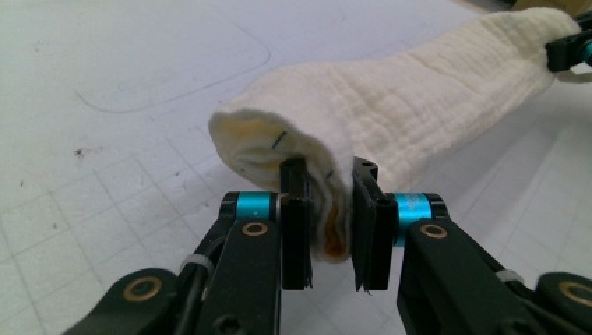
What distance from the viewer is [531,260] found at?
6.18 inches

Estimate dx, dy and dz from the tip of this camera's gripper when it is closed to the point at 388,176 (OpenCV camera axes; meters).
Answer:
(0.025, -0.003, 0.004)

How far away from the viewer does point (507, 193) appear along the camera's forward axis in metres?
0.19

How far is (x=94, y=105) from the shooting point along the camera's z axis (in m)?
0.18

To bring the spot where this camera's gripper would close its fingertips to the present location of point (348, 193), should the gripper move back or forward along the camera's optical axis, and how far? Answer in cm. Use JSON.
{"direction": "back", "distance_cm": 2.2}

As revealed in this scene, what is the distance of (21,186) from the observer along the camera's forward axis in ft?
0.45

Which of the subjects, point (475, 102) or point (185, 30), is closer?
point (475, 102)

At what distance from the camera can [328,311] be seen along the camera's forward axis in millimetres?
122

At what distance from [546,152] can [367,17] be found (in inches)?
9.26

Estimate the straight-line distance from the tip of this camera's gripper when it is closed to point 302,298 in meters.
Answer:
0.05

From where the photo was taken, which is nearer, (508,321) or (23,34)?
(508,321)

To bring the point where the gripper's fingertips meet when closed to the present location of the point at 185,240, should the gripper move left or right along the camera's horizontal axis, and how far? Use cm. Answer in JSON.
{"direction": "left", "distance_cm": 5.9}

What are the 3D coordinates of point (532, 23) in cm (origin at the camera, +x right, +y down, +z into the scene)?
(17.4, -10.5, 22.0)

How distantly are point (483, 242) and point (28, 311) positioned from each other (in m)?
0.20

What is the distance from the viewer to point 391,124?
13.1 centimetres

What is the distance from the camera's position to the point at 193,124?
0.18 meters

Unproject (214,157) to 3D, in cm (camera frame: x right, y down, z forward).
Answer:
(-4.5, -0.5, 16.8)

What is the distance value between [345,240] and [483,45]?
0.20 meters

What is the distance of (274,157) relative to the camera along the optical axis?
0.321 ft

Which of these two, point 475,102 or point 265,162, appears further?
point 475,102

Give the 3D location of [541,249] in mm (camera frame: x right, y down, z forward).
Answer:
(134, 45, 163)

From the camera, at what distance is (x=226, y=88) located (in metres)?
0.21

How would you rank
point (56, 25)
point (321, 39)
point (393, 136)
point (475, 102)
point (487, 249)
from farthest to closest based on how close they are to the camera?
point (321, 39) > point (56, 25) > point (475, 102) > point (487, 249) > point (393, 136)

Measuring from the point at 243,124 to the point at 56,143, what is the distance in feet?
0.41

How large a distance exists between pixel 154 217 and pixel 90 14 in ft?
0.71

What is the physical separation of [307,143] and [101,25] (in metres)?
0.25

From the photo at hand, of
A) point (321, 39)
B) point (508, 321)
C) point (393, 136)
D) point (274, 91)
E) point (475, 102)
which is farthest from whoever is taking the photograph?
point (321, 39)
